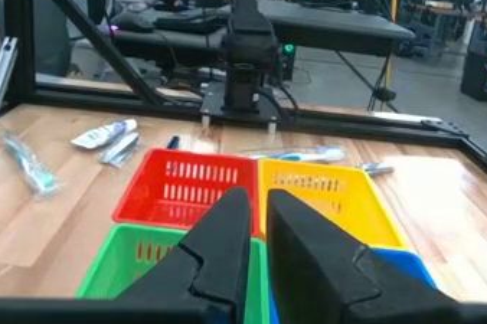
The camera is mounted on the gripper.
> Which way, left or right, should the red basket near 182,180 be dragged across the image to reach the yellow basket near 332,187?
right
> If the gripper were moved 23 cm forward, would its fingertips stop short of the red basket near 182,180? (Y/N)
Y
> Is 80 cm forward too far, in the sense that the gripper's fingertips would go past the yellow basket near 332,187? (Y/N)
Y
